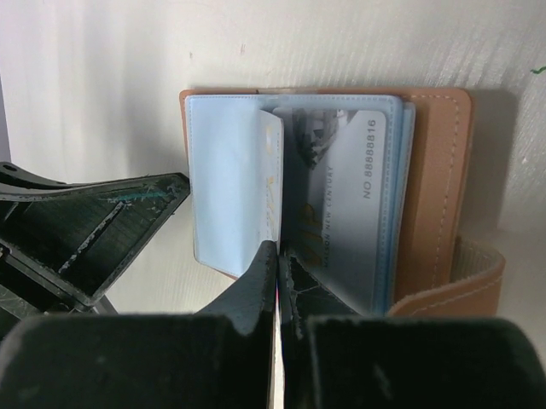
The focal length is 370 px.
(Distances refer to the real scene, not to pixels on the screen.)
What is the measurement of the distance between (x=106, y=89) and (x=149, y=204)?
13.2 centimetres

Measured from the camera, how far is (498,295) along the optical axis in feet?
0.362

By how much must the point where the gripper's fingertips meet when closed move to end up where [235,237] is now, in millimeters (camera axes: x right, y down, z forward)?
(-21, 0, 41)

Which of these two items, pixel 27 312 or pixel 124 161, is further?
pixel 124 161

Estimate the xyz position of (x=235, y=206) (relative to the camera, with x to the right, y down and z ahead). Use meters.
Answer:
(-0.018, 0.001, 0.185)

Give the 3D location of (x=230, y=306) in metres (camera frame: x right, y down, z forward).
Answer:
(-0.009, 0.023, 0.082)

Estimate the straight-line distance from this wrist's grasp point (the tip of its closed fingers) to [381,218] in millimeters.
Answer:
46

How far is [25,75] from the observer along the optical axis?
425 millimetres

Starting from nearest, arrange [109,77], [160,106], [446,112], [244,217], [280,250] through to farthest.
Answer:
[446,112]
[280,250]
[244,217]
[160,106]
[109,77]

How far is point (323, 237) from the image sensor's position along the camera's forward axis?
0.137 metres

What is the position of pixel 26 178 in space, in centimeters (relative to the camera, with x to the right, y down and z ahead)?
(-14.7, -1.5, 22.2)

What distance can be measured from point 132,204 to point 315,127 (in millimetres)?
120

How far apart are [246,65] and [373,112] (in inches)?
3.13

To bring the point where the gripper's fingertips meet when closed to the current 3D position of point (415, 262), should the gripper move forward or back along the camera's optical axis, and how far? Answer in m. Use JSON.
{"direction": "back", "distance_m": 0.028}

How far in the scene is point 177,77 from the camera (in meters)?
0.215

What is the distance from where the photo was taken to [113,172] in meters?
0.305

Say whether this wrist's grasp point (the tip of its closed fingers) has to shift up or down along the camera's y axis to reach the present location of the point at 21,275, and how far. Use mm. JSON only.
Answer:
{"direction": "down", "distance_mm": 20}

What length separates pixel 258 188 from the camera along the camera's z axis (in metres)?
0.170

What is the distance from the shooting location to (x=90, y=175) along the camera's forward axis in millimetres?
344

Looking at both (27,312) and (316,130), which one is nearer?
(316,130)

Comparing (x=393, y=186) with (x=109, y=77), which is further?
(x=109, y=77)

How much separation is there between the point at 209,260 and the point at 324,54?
0.411 ft

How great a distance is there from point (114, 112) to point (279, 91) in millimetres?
174

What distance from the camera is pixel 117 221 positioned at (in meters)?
0.204

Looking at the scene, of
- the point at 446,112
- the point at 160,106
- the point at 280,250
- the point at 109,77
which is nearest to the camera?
the point at 446,112

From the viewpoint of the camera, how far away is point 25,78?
1.405 feet

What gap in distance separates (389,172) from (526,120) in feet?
0.130
